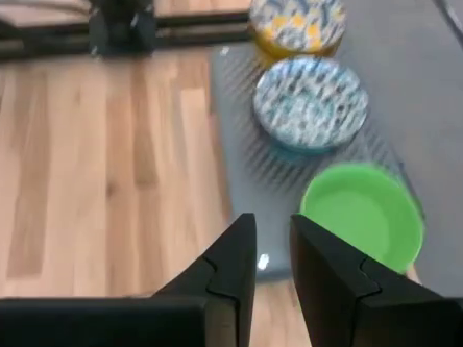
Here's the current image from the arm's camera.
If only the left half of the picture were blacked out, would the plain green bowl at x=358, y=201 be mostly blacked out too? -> no
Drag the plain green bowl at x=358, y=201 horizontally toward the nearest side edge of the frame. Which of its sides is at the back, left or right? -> left
